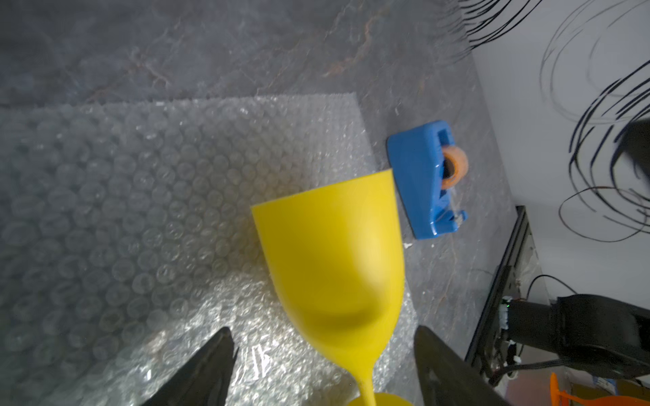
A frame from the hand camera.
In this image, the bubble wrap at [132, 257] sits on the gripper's left.
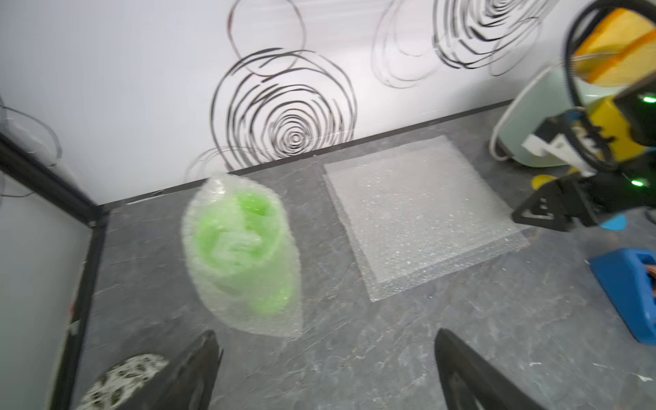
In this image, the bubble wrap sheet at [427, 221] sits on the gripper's right.
